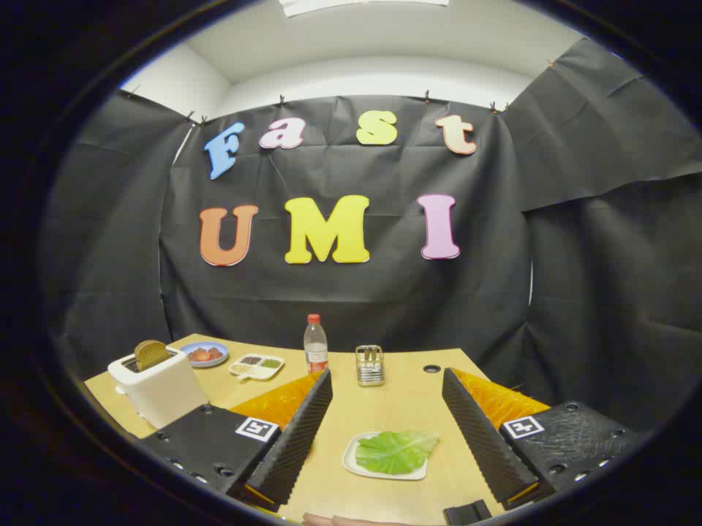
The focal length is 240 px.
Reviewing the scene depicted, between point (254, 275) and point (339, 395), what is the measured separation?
2.262 feet

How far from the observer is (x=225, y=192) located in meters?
1.001

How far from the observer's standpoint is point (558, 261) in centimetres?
64.0

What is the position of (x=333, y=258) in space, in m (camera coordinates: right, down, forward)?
(-0.072, -0.023, 0.978)

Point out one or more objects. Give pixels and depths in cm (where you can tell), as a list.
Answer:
- small metal wire holder (370,365)
- small white rectangular tray (354,467)
- pale wooden table (401,402): 47.3 cm
- white divided dish (256,367): 63.7 cm
- white boxy toaster (159,391)
- red cap (314,318): 58.5 cm

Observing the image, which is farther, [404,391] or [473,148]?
[473,148]

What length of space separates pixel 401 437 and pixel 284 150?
1.273m

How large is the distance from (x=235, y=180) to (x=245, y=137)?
29.7 centimetres

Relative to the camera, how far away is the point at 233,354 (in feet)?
2.401

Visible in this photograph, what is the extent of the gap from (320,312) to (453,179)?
88.0cm

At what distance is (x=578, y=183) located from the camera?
0.485 metres

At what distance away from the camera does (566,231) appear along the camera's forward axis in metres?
0.592

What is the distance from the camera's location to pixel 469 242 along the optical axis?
0.911m

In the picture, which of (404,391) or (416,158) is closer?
(404,391)

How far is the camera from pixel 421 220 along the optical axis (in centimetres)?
93.9

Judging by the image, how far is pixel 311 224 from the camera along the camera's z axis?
3.229 ft

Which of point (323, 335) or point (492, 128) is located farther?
point (492, 128)

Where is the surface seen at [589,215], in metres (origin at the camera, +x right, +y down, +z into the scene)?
(0.791, -0.202, 0.463)
